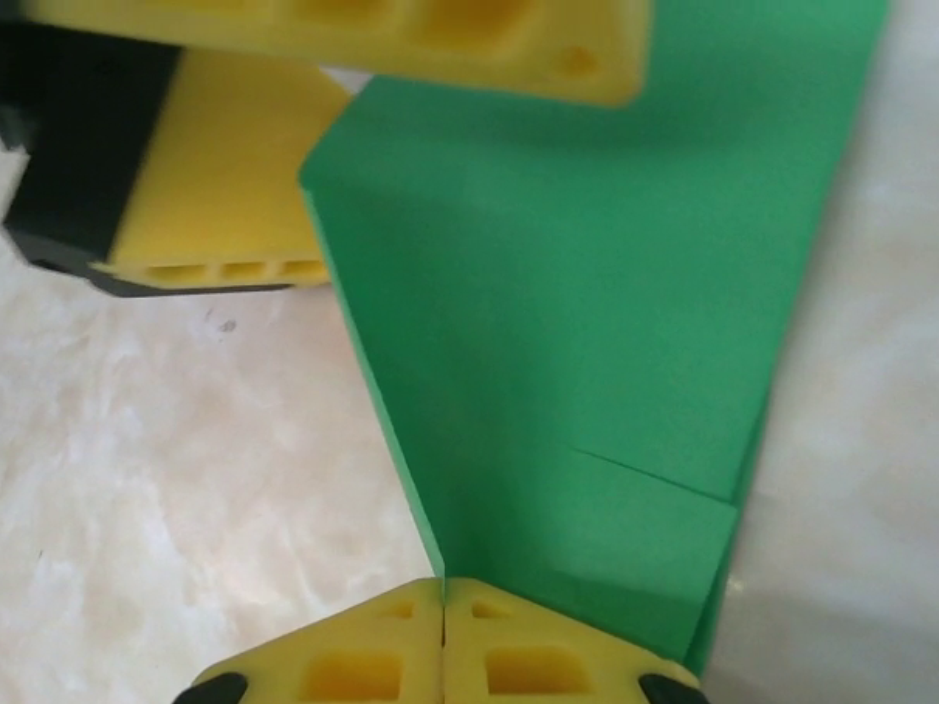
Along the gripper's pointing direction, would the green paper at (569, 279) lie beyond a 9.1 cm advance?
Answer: no
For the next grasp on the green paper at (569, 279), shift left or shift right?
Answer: Right, that's it.
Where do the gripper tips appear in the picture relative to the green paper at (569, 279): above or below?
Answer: In the picture, the gripper tips are below the green paper at (569, 279).
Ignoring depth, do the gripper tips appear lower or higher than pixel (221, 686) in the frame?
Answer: In the frame, the gripper tips appear higher than pixel (221, 686).
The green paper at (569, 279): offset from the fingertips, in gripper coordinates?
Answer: It's 2.2 cm right, 4.0 cm up and 3.9 cm forward.
